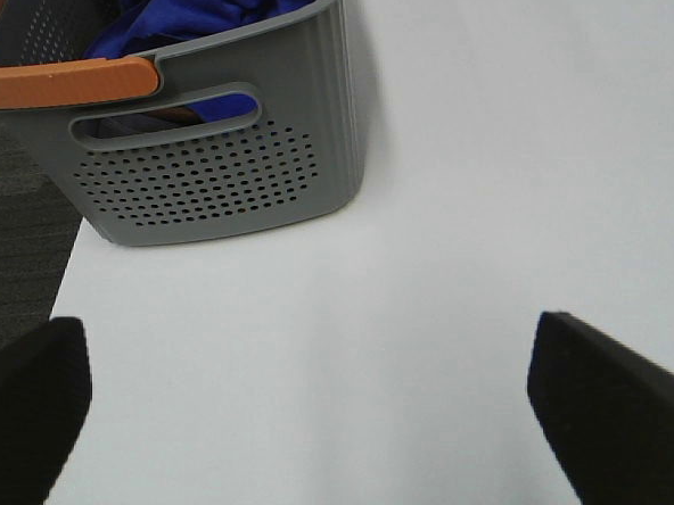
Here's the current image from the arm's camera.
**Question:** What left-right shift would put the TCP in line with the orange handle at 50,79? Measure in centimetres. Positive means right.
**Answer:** -14.0

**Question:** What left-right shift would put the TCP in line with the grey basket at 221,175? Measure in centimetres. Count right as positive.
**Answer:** -5.9

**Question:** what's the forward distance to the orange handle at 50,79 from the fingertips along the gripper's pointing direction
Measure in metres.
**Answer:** 0.219

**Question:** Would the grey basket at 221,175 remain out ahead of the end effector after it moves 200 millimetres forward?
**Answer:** yes

